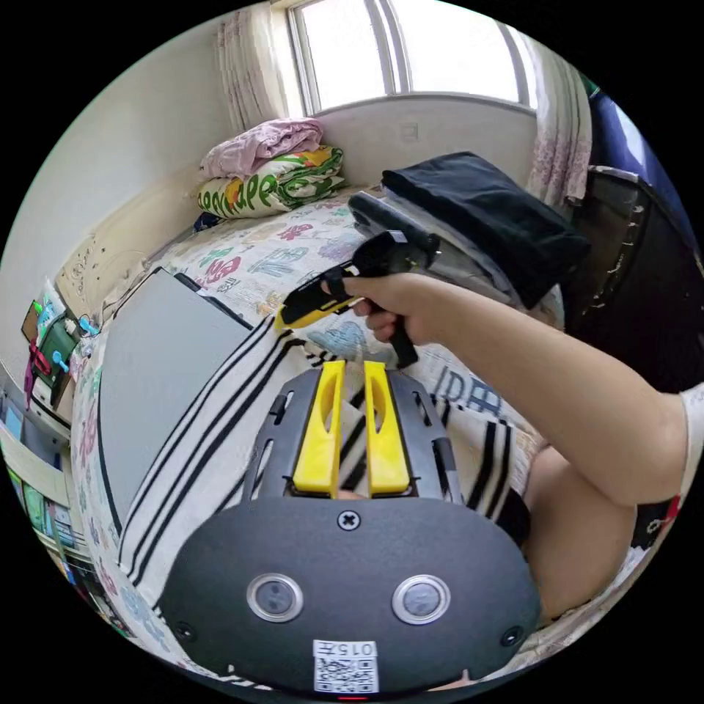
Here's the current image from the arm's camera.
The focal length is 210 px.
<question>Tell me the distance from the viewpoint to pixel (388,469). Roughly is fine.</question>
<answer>6 cm.</answer>
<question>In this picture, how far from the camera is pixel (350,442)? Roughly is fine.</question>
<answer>20 cm.</answer>
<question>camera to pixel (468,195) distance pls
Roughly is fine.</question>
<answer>27 cm.</answer>
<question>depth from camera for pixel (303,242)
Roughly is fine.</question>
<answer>56 cm.</answer>
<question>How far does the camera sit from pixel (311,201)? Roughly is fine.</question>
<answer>96 cm.</answer>
